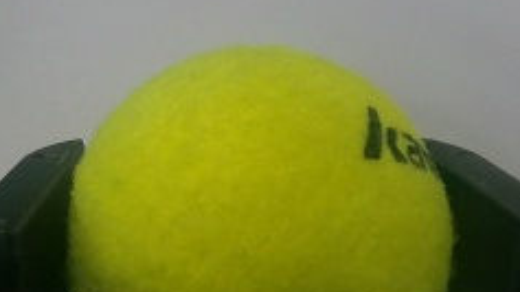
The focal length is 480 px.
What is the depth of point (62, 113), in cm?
21.6
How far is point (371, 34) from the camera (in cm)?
19.3
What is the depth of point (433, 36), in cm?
18.5
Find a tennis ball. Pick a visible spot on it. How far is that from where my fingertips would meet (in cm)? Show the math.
Where the fingertips would meet: pixel (249, 209), depth ≈ 11.2 cm
Tennis ball: pixel (260, 251), depth ≈ 6.2 cm
Ahead = object depth - fingertip depth = 6.2 - 11.2 = -5.0 cm
Right of the fingertips ≈ -0.3 cm
Down from the fingertips ≈ 0.3 cm
Distance = √(ahead² + right² + down²) = √((-5.0)² + (-0.3)² + 0.3²) = 5.0 cm
